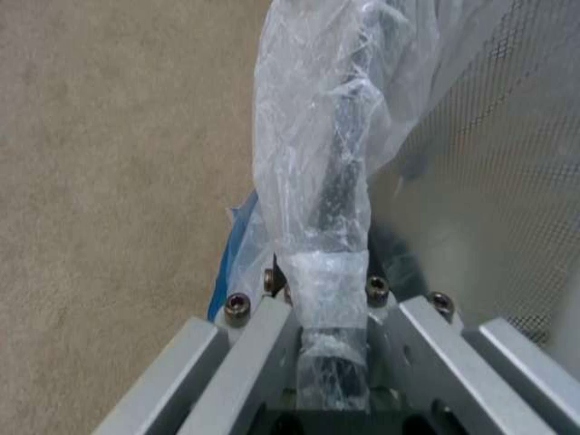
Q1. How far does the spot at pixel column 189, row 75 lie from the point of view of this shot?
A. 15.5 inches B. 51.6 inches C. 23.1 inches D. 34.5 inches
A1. C

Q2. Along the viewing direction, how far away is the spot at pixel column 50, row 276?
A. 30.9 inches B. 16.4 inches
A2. B

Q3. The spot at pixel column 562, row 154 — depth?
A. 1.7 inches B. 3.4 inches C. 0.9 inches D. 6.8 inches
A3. D

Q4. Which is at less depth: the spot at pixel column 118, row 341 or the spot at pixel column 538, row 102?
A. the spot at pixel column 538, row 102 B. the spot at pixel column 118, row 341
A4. A

